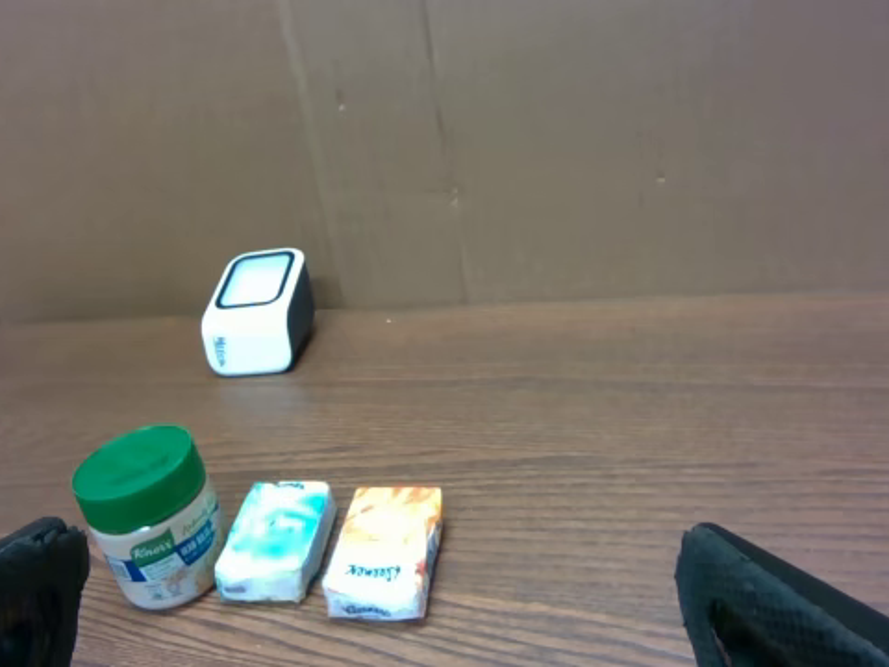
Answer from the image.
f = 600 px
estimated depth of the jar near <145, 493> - 30.6 cm.
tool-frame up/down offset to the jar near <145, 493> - Down 13.2 cm.
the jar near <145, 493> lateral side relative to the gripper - Left.
